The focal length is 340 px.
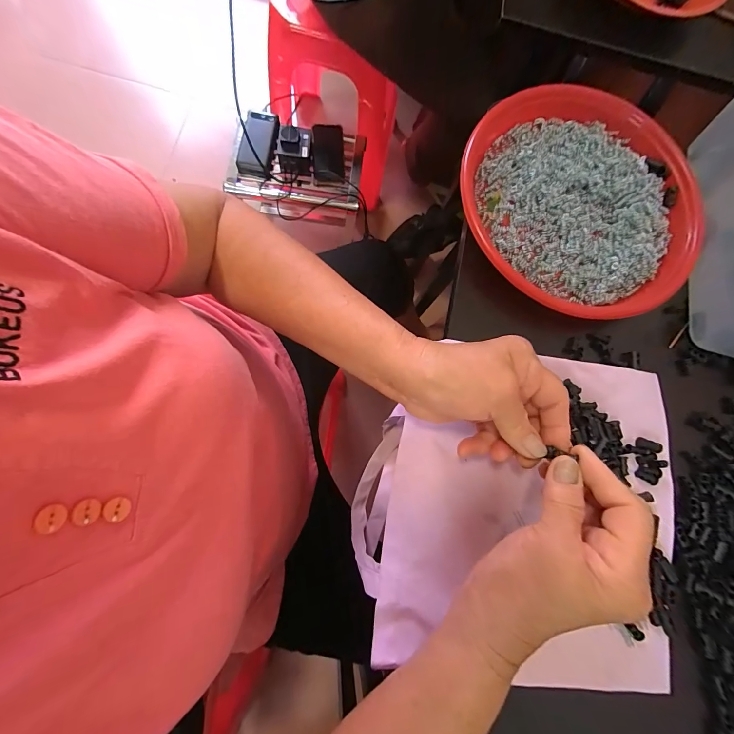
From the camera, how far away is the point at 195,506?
0.205 metres

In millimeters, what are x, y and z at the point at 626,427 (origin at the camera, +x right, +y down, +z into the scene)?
(231, 54, 302)

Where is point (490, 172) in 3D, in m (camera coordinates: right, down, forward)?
(0.123, -0.193, 0.335)

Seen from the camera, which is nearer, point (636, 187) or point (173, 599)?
point (173, 599)

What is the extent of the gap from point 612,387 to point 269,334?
0.385 metres

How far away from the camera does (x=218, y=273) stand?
0.913ft

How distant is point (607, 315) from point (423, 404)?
0.667 ft

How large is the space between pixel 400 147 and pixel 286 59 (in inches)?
16.47

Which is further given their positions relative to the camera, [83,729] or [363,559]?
[363,559]

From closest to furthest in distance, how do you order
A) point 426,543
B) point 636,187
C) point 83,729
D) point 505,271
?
1. point 83,729
2. point 426,543
3. point 505,271
4. point 636,187

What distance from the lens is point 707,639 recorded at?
0.273 m

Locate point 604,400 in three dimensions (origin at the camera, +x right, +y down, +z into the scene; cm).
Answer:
(21.2, 3.0, 30.2)

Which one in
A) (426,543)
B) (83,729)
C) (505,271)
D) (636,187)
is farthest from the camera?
(636,187)

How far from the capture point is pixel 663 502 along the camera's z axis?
0.288m

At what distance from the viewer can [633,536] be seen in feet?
0.613

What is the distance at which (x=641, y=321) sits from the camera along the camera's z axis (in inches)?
13.44

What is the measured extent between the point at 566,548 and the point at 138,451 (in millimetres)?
240

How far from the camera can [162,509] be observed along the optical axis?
0.623ft

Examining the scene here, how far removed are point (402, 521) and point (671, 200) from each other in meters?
0.414

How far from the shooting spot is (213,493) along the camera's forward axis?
21.6 cm

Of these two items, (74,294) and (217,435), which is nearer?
(74,294)

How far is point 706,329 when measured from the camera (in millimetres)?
318

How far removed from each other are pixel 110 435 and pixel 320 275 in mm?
171
